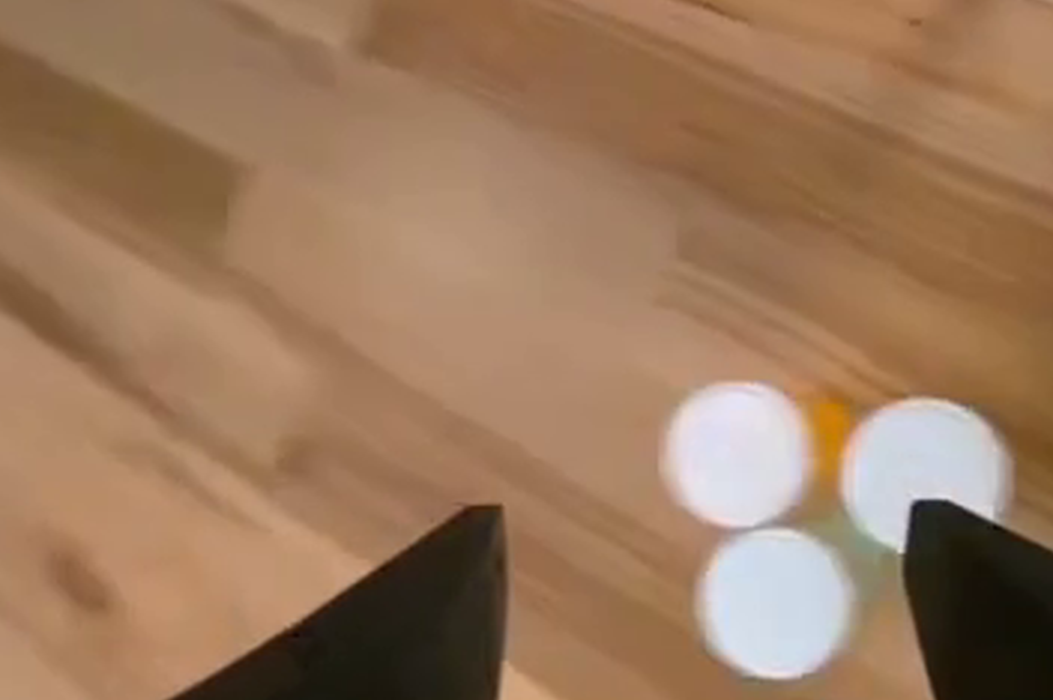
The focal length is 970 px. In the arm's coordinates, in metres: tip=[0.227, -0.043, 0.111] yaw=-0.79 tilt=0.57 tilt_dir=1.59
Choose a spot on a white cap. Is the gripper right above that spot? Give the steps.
White cap: pixel (925, 453)
Where the gripper would land: (845, 491)
Gap right in the image ≈ 0.013 m
Gap up in the image ≈ 0.007 m
Image right, in the arm's axes = (cos(yaw), sin(yaw)) = (cos(-0.79), sin(-0.79)) = (0.704, -0.710)
Image up, in the arm's axes = (-sin(yaw), cos(yaw)) = (0.710, 0.704)
Move = gap right · image right + gap up · image up = 0.013 · (0.704, -0.710) + 0.007 · (0.710, 0.704) = (0.014, -0.004) m
Target = tip + move = (0.227, -0.043) + (0.014, -0.004) = (0.241, -0.047) m
Distance to move = √(0.014² + (-0.004)²) = 0.015 m
Lined up (within 0.02 m)? 0.015 < 0.02, so yes
